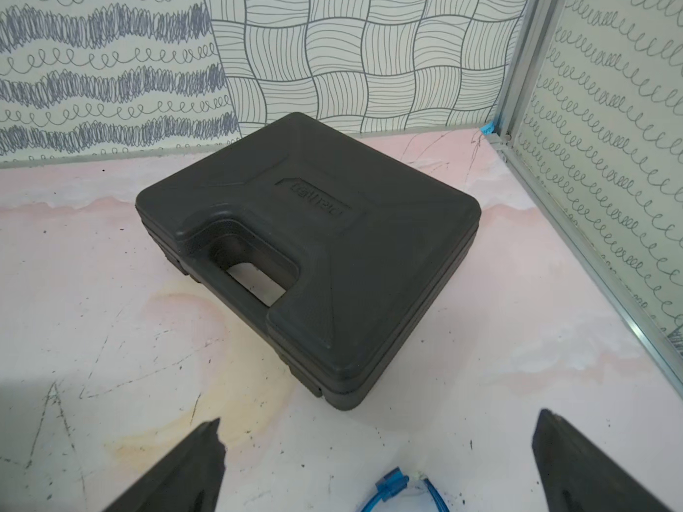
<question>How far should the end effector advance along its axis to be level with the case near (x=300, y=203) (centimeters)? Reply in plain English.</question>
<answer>The case near (x=300, y=203): 18.7 cm.</answer>
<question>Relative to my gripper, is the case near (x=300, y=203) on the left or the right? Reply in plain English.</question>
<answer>For the case near (x=300, y=203), it's left.</answer>
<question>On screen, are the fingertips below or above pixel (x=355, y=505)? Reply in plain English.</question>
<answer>In the photo, the fingertips are above pixel (x=355, y=505).</answer>
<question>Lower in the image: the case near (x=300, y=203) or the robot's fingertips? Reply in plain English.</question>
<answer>In the image, the robot's fingertips appear lower than the case near (x=300, y=203).</answer>
